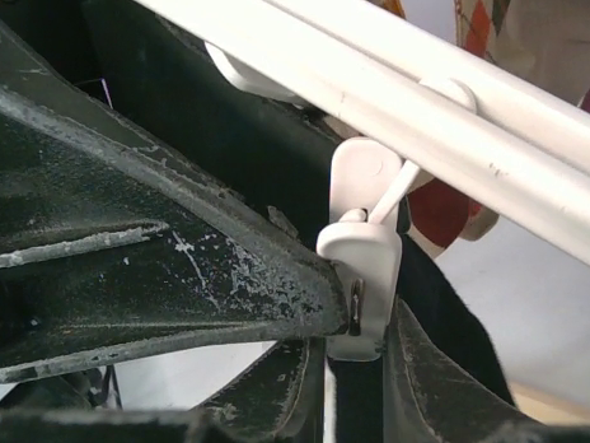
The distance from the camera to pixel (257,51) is 11.7 cm.
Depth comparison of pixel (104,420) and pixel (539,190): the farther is pixel (539,190).
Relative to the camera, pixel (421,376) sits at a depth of 8.8 cm.
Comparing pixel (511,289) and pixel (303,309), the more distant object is pixel (511,289).
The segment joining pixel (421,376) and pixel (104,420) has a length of 6.3 cm.
